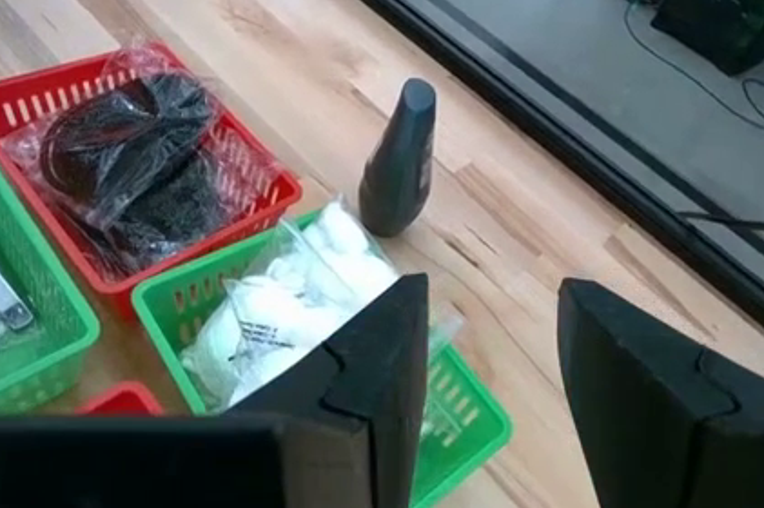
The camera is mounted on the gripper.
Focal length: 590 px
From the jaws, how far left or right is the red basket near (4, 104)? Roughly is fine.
left by 0.25 m
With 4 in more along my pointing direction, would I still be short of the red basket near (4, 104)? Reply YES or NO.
YES
